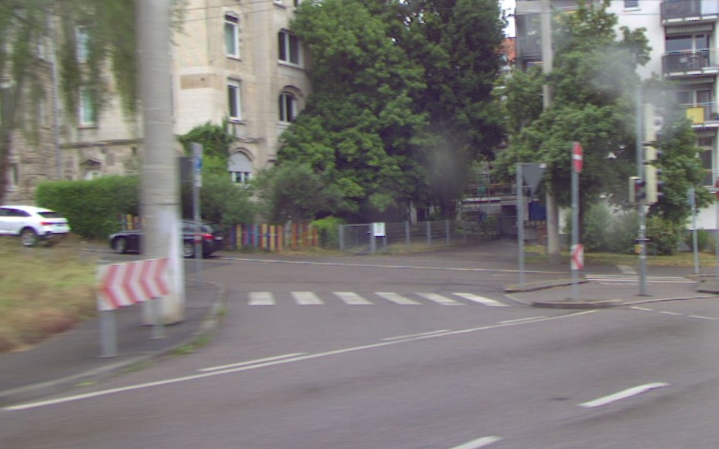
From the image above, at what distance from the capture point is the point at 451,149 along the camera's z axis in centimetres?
5105

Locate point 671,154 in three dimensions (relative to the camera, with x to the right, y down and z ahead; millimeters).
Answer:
(12686, -2739, 29359)

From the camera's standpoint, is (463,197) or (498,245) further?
(463,197)

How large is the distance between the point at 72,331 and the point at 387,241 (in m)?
32.9

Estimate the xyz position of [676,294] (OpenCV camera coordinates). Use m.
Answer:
(6.86, 1.47, 15.63)

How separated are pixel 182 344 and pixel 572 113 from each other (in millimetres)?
20985

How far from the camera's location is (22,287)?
36.5ft

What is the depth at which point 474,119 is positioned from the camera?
44.3 metres

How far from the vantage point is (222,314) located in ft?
37.4

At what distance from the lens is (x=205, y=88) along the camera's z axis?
38481 mm

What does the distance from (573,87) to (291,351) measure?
27.7 m

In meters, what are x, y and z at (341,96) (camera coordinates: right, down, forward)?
(-0.97, -7.16, 42.89)

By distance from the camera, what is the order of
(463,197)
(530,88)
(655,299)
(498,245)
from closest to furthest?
(655,299)
(530,88)
(498,245)
(463,197)

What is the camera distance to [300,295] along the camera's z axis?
14.6m

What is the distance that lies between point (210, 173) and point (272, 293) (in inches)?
708

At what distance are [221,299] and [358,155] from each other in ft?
94.4

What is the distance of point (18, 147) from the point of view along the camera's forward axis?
3847cm

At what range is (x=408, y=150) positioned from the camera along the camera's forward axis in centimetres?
4295

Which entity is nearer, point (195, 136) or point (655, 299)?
point (655, 299)

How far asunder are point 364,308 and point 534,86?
67.3 feet

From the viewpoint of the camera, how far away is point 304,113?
140 ft

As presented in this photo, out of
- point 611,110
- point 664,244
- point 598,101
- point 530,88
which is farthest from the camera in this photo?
point 664,244

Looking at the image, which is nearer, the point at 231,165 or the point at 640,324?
the point at 640,324
